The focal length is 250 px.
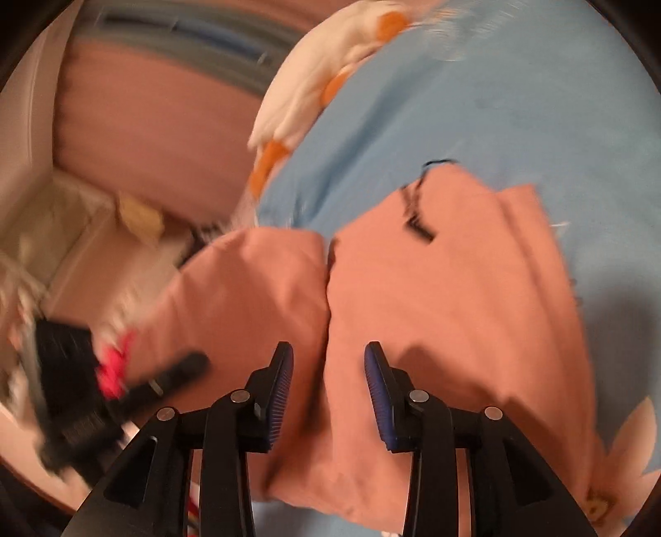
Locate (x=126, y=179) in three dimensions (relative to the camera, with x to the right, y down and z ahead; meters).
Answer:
(-1.377, -0.713, 1.217)

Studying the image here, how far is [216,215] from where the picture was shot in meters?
1.54

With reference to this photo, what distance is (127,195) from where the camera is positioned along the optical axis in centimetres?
122.4

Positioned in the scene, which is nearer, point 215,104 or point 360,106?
point 360,106

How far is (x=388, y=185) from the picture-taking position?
283mm

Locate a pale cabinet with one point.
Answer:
(49, 231)

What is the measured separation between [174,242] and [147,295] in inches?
20.46

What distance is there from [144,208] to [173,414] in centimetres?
174.9

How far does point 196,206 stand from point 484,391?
5.784ft

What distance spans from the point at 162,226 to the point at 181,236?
0.684ft

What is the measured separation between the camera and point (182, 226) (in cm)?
157.4

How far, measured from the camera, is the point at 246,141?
1.18 meters

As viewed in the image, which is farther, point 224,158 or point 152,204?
point 152,204

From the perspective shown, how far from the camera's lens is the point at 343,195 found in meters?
0.38

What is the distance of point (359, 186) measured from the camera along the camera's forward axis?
13.70 inches

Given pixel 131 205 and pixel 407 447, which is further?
pixel 131 205

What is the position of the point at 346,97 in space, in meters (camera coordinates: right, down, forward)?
(0.030, -0.334, 0.368)

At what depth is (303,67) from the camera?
0.45 meters
